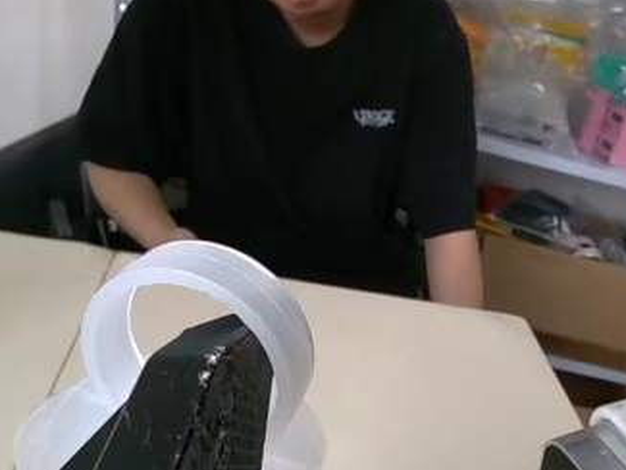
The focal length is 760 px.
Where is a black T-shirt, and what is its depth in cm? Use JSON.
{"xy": [307, 149], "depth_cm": 99.0}
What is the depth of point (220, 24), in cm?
91.0
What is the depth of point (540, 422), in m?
0.608
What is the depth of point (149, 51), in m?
0.926
